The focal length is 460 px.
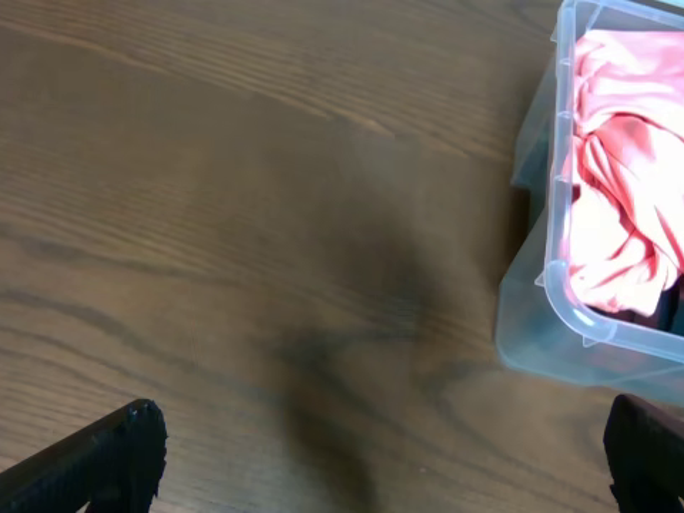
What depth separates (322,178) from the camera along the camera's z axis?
40.1 cm

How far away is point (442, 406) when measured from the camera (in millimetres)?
319

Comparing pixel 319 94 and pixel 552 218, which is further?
pixel 319 94

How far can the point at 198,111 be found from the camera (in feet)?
1.394

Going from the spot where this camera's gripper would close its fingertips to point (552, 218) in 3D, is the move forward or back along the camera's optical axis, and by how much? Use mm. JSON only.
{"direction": "forward", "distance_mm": 142}

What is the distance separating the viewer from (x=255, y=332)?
336mm

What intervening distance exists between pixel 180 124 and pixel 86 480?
0.387 metres

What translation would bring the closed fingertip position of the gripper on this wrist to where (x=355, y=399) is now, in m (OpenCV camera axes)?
(0.004, 0.065, 0.223)

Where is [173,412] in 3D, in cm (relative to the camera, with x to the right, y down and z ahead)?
(-10.9, 10.2, 30.8)

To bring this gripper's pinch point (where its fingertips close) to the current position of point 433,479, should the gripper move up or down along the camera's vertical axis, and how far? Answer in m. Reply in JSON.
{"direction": "down", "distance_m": 0.112}

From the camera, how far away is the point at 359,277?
1.184ft

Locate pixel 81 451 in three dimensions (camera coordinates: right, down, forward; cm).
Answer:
(-4.0, 3.0, 7.5)

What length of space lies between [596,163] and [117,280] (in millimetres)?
329

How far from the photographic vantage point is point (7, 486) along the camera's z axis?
0.064m

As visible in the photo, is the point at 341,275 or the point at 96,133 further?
the point at 96,133

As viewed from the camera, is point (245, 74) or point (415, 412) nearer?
point (415, 412)

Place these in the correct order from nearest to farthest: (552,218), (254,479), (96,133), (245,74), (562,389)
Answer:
(552,218) → (254,479) → (562,389) → (96,133) → (245,74)

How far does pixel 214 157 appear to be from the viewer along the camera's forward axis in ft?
1.322

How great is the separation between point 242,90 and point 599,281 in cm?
35.0

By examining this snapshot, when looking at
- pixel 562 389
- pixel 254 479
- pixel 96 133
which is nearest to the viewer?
pixel 254 479

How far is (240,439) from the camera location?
303 mm

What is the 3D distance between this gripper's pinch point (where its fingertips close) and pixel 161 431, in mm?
44

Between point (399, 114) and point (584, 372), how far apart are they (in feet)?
0.912

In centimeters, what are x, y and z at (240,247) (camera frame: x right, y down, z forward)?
(-7.8, -0.7, 36.5)

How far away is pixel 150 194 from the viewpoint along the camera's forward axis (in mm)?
382

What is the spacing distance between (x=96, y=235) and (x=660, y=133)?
0.381 metres

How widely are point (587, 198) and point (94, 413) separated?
12.87 inches
